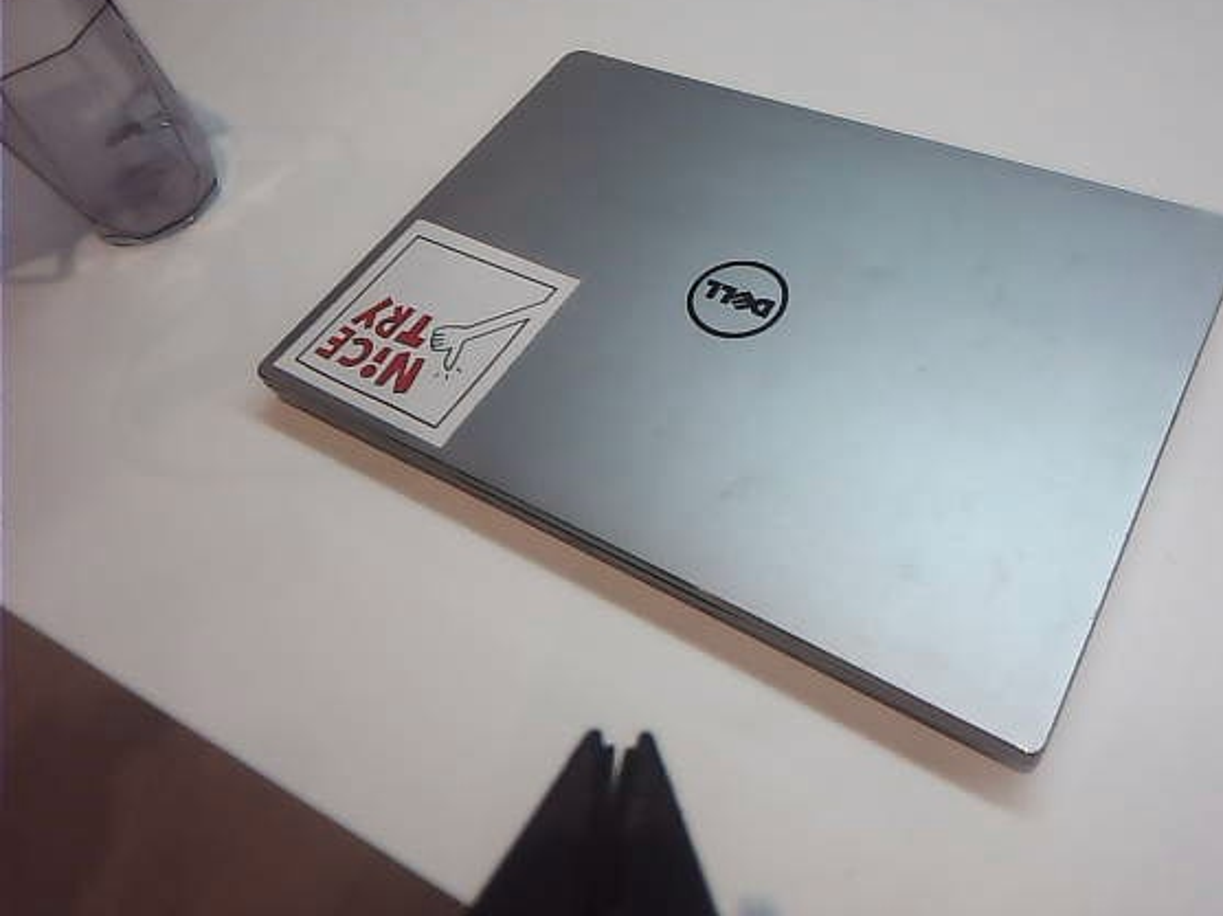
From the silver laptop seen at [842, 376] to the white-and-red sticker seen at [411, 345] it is 6.8 in.
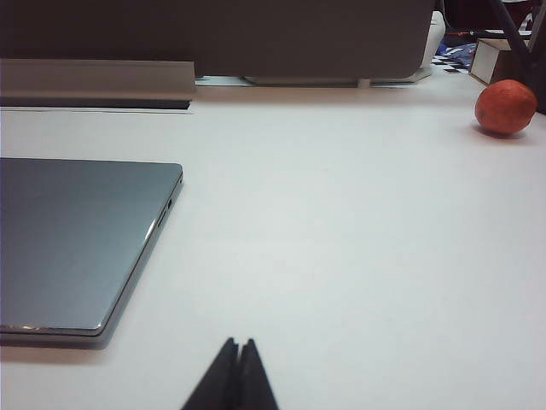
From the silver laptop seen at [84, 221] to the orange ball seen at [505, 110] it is 21.4 in.
